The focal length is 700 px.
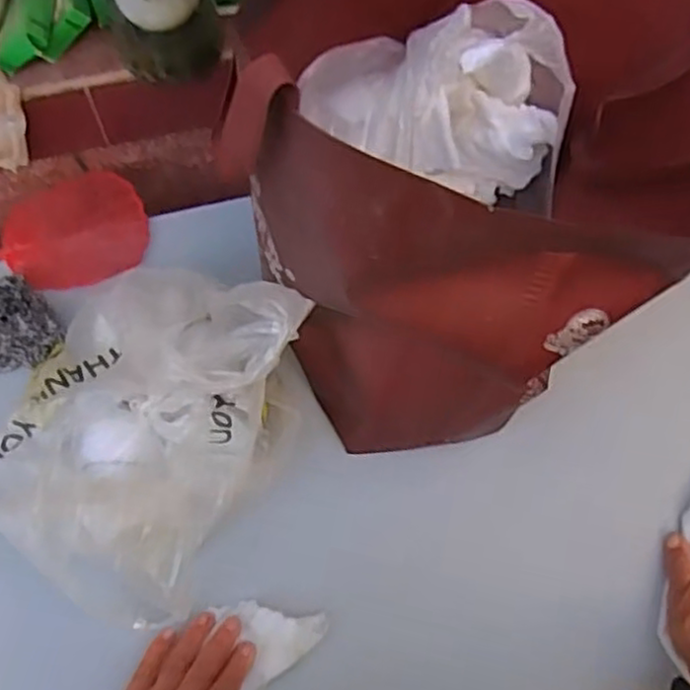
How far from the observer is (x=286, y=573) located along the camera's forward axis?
23.07 inches

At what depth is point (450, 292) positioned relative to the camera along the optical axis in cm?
39.1

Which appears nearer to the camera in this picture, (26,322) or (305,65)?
(305,65)

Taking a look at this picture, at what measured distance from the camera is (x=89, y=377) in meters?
0.561

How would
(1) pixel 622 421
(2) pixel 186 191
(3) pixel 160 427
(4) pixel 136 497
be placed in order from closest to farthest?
(4) pixel 136 497, (3) pixel 160 427, (1) pixel 622 421, (2) pixel 186 191

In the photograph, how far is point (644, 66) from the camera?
50.8 cm

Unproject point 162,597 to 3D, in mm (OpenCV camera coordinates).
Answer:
(-139, 193, 518)

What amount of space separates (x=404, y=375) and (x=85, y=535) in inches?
10.21

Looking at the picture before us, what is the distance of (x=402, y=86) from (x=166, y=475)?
0.327 metres

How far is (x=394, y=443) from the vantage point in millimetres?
578

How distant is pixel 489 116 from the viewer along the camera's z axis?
53.0 centimetres

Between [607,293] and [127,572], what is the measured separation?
387 millimetres

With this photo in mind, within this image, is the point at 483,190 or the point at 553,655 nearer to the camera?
the point at 553,655

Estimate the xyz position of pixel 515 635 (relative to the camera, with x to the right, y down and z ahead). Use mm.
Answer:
(136, 235, 557)

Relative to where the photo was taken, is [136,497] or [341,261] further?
[136,497]

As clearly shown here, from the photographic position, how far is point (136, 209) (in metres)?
0.735

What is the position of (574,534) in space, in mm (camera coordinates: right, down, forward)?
(192, 161, 589)

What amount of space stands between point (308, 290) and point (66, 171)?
438mm

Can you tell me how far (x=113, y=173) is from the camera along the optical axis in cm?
77.8

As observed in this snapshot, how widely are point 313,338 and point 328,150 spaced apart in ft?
0.840

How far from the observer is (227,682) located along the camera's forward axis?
0.515m

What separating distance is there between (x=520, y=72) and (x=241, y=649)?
0.472 m

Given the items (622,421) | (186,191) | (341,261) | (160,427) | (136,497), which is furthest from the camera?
(186,191)
